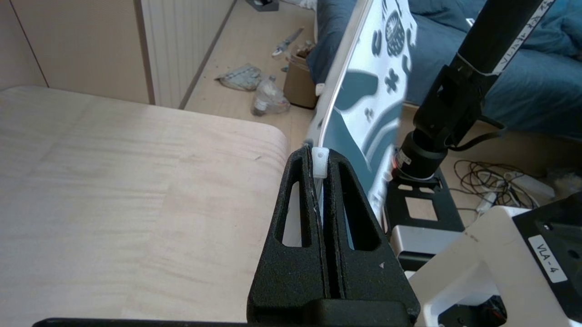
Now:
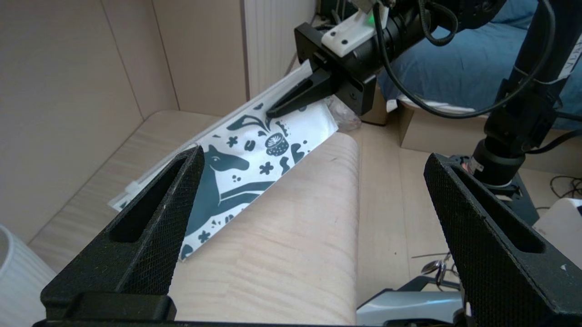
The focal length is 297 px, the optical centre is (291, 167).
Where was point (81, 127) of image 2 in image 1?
out of view
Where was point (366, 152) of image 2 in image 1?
[295, 136]
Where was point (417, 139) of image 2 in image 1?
hidden
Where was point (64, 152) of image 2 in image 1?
out of view
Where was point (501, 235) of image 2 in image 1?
on the gripper
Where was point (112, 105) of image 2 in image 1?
out of view
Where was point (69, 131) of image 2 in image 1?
out of view
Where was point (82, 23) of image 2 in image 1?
out of view
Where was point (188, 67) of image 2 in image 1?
[51, 27]
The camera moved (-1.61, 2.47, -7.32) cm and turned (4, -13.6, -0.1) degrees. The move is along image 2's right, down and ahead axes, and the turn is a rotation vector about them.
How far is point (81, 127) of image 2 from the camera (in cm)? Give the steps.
Match in image 1: out of view, so can't triangulate
Depth ~ 37.0 cm
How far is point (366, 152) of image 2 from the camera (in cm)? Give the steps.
Match in image 1: (295, 136)
Lens distortion: small
Corrected for the turn = (295, 136) rotated by (-4, 13.6, 0.1) degrees = (367, 156)
Disparity in y = 156 - 152 = 4 px, too small to triangulate
Depth ~ 152.3 cm
